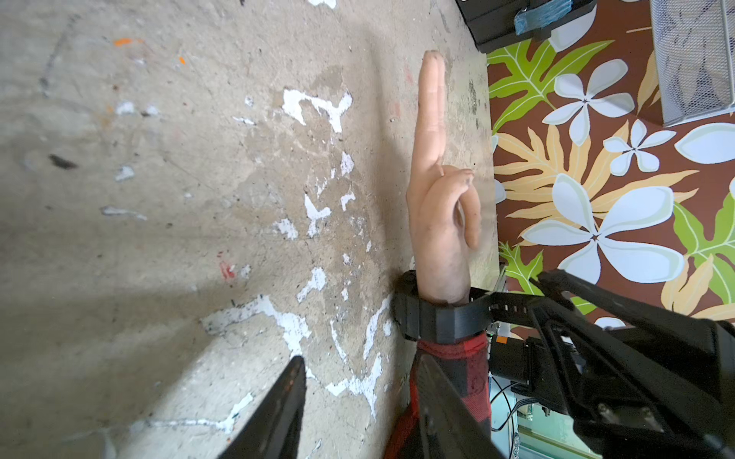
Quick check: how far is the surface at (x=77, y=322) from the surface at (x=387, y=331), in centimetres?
18.1 cm.

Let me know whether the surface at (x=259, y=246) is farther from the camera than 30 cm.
No.

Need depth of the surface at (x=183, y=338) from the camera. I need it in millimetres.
97 mm.

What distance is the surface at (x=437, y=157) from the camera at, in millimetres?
181 mm.

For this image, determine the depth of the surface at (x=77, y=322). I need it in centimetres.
7.6 cm.

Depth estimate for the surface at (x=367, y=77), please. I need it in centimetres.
19.8 cm.

